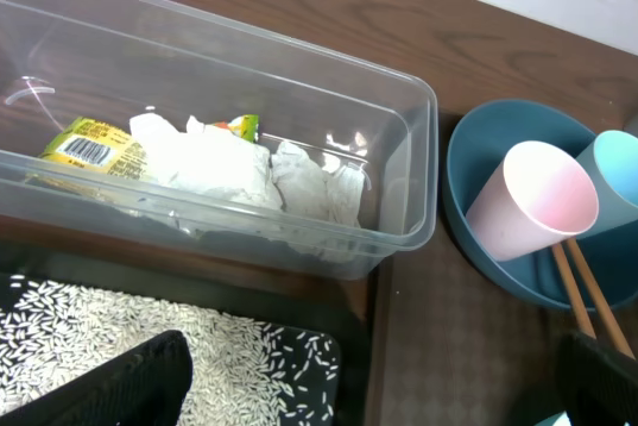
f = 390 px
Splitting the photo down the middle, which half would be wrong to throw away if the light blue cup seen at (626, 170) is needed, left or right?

right

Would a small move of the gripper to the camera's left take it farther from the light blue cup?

yes

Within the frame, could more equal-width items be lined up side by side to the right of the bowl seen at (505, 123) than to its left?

no

